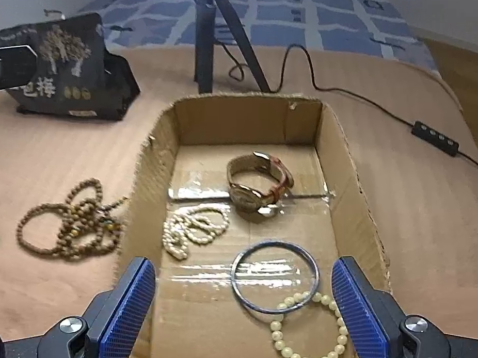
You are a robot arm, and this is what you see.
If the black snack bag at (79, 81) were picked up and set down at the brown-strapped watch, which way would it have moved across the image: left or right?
Right
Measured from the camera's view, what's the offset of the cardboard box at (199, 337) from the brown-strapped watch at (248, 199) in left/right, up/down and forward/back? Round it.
Left: 0.04 m / down: 0.10 m / back: 0.07 m
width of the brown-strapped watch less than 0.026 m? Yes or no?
No
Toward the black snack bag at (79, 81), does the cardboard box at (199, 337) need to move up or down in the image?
Up
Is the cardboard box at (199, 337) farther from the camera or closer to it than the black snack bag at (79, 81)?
Closer
